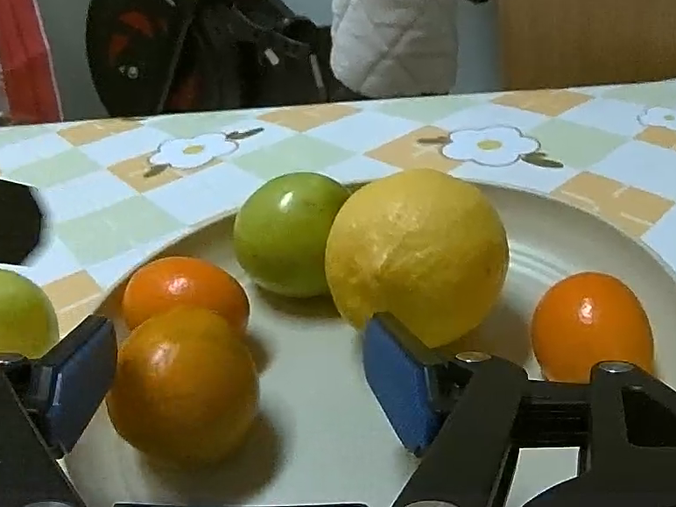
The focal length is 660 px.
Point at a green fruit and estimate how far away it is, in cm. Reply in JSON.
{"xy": [282, 223], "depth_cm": 22.7}
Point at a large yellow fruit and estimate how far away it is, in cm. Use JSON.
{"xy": [418, 247], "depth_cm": 17.5}
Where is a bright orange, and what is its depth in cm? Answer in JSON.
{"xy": [588, 318], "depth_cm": 15.9}
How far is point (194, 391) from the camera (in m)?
0.161
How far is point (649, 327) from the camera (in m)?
0.153
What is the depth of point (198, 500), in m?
0.165
